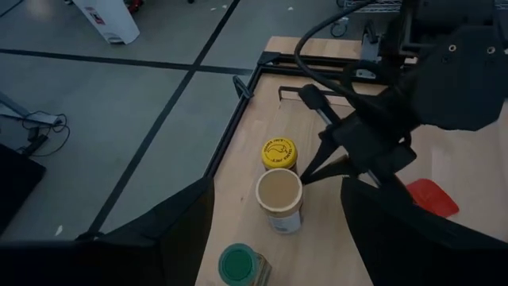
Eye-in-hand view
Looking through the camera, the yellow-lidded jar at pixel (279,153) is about 13.6 in away.
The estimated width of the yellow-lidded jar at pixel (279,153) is 1.9 in.
